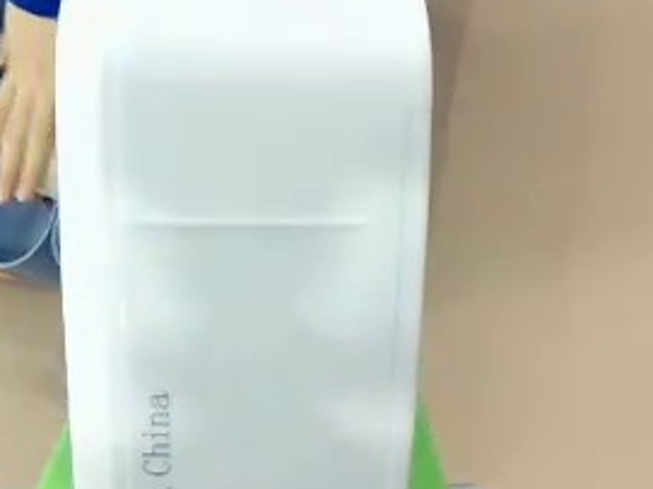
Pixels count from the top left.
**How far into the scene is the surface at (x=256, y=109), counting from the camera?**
99 millimeters

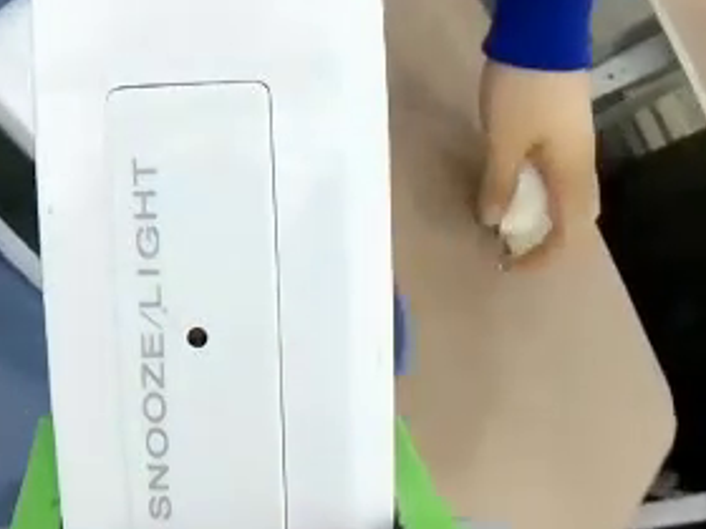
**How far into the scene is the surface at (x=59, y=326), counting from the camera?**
113 millimeters

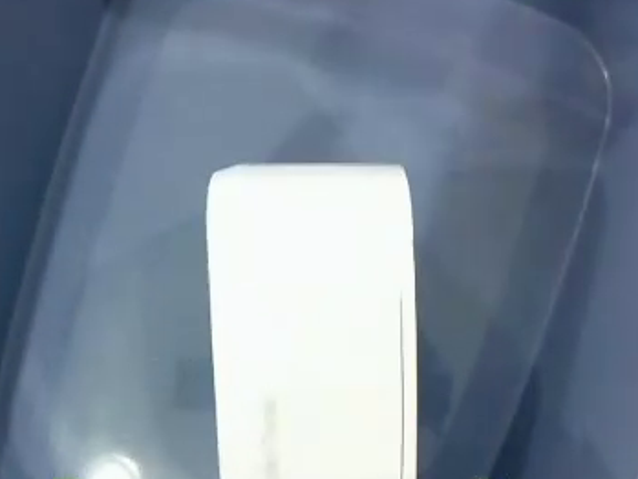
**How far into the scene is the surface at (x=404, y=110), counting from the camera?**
221 millimeters

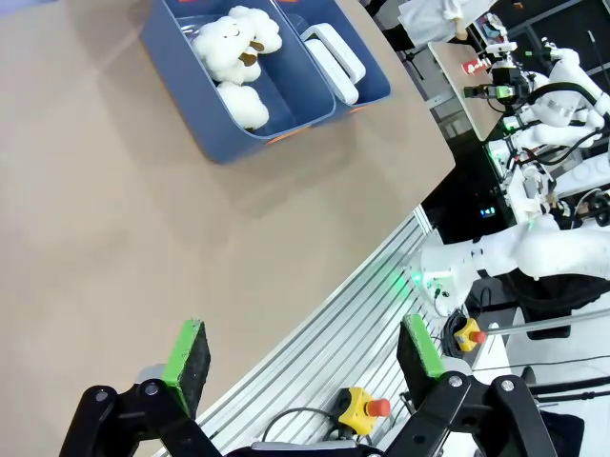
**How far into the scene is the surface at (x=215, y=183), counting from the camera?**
438 millimeters

